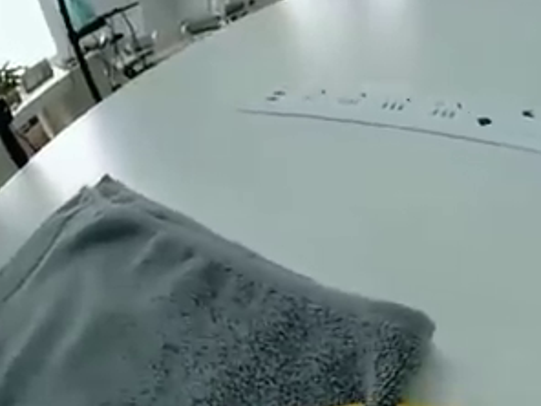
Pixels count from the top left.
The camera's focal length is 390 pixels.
relative depth the spot at pixel x=147, y=319 wrt the spot at pixel x=253, y=315:
0.024 metres.
relative depth the spot at pixel x=276, y=119 wrt the spot at pixel x=282, y=364:
0.195 metres.
relative depth the spot at pixel x=476, y=108 wrt the spot at pixel x=300, y=320:
0.102 metres.
the spot at pixel x=437, y=92 distance from lens:
0.279 metres.
Euclidean the spot at pixel x=476, y=108–the spot at pixel x=300, y=320:
0.204 metres.
measured distance the spot at pixel x=147, y=319 to the spot at pixel x=253, y=315:
0.061 metres.
